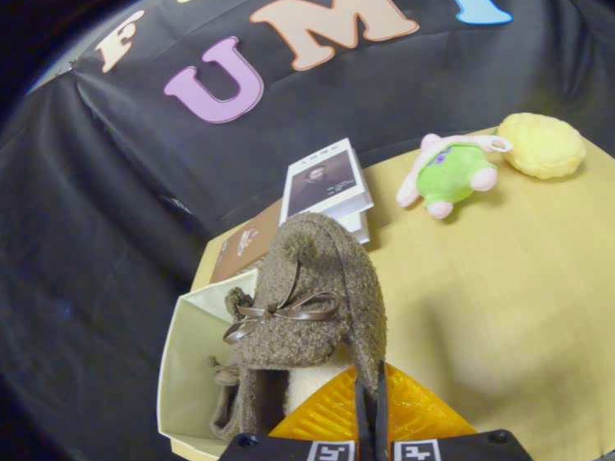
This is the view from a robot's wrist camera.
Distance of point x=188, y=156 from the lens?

It's about 0.870 m away.

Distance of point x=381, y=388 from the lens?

It's about 0.101 m away.

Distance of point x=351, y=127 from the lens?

It's about 0.748 m away.

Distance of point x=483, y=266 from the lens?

It's about 0.331 m away.

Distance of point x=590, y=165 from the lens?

It's about 0.287 m away.

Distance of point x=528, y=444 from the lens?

It's about 0.125 m away.

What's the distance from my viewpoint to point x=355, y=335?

The camera is 0.127 m from point x=355, y=335.

